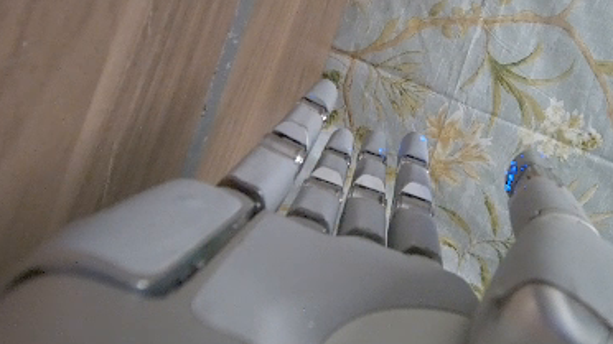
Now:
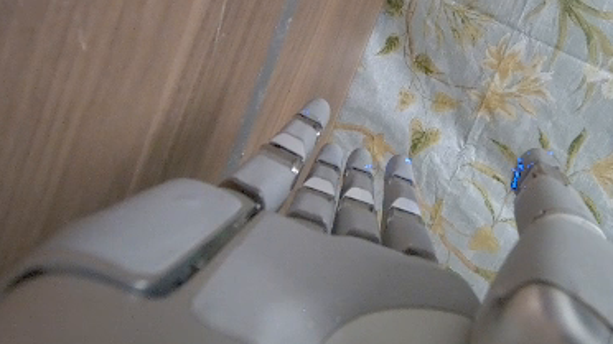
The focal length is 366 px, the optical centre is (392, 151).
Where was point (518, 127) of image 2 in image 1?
[464, 192]
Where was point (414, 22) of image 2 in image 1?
[352, 95]
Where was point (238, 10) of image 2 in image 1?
[134, 152]
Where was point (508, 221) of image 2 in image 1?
hidden
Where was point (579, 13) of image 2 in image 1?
[510, 82]
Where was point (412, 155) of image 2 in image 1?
hidden
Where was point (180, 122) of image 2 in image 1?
hidden
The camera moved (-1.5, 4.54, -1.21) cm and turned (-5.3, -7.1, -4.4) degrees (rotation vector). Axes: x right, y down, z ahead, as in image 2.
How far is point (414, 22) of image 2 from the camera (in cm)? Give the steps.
Match in image 1: (352, 95)
Lens distortion: small, but non-square pixels can throw off triangulation
Depth ≈ 49.4 cm
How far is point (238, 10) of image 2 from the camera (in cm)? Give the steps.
Match in image 1: (134, 152)
Lens distortion: small, but non-square pixels can throw off triangulation
Depth ≈ 19.6 cm
